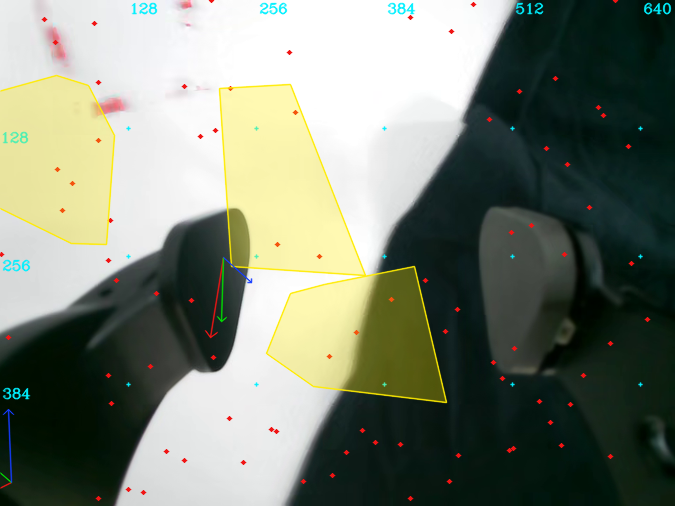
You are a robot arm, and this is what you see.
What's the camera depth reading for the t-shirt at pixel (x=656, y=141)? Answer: 16.4 centimeters
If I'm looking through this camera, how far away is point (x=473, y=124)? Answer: 18.1 centimeters
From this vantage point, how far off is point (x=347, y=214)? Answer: 20.4 centimeters
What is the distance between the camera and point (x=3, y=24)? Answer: 23.4 centimeters
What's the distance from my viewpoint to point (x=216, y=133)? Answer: 21.4 centimeters
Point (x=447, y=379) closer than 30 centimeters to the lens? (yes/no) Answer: Yes
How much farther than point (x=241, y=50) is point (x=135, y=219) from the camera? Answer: 3.5 centimeters
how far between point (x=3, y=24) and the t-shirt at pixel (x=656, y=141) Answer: 35.4 centimeters
